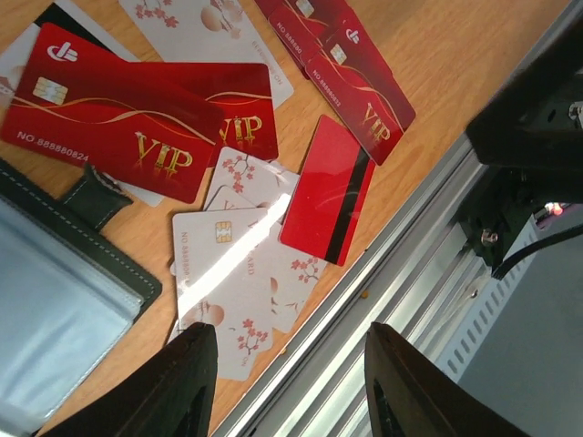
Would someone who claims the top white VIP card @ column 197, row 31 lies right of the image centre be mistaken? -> Yes
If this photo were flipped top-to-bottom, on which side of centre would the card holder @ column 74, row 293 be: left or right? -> Left
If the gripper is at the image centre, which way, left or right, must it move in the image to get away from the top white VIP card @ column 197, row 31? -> Right
